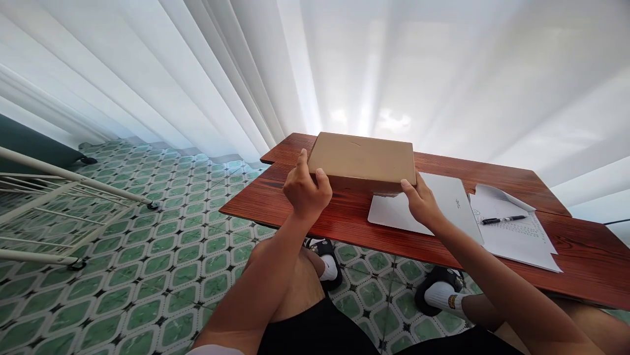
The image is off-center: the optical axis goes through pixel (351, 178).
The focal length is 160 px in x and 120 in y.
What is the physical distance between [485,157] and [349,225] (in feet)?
2.163

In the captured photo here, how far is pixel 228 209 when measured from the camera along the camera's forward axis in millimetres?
384

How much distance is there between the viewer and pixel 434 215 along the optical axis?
256mm

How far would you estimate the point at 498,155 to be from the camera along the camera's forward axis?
0.616m

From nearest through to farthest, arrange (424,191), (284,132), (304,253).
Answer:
(424,191)
(304,253)
(284,132)

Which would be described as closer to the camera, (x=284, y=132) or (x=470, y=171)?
(x=470, y=171)

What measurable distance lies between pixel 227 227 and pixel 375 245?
881 mm

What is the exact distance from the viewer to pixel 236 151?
0.914m

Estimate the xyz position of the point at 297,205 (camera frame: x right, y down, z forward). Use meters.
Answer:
(-0.096, 0.064, 0.274)

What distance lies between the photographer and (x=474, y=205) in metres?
0.451

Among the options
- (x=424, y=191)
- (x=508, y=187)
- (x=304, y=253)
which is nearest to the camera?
(x=424, y=191)

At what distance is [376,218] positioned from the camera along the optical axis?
1.210ft

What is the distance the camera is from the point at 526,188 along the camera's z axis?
524mm

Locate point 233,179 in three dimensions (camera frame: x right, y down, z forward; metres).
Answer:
(-0.822, 0.019, 1.084)

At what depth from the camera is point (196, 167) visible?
1149 millimetres

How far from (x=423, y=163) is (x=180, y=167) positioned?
5.362 ft

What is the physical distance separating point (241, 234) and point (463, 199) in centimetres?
100.2

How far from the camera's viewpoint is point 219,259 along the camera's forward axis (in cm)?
72.2

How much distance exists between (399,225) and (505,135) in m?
0.596

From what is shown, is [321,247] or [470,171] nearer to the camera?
[470,171]

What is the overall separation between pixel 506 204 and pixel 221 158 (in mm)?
1456

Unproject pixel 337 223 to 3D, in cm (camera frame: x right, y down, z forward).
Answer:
(-3.4, 14.5, 37.5)
